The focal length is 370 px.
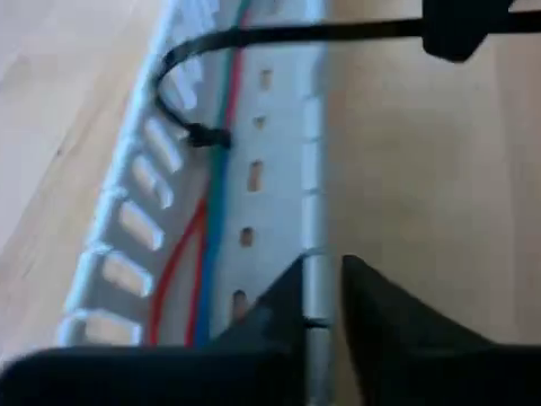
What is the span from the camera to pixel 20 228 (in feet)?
0.455

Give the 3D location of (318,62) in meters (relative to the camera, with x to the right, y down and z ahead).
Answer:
(0.021, -0.062, 0.161)

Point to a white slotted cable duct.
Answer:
[157,147]

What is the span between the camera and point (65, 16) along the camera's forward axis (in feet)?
0.645

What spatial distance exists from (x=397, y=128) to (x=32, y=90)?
163 millimetres

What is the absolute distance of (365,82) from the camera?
0.511 ft

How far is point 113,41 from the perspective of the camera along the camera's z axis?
0.603ft

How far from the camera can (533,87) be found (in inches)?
5.73

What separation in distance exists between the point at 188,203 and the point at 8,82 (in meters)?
0.115

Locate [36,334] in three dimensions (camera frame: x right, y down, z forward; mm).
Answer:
(-74, 42, 120)

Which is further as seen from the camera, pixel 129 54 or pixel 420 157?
pixel 129 54

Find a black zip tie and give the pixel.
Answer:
(202, 45)

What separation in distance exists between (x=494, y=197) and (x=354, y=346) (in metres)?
0.079

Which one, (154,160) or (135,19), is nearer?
(154,160)

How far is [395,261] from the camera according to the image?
0.388 feet

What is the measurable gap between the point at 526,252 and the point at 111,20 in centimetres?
21.3

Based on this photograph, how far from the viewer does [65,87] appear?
0.171 m

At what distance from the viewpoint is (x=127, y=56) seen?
177 mm

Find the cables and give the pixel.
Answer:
[205, 243]
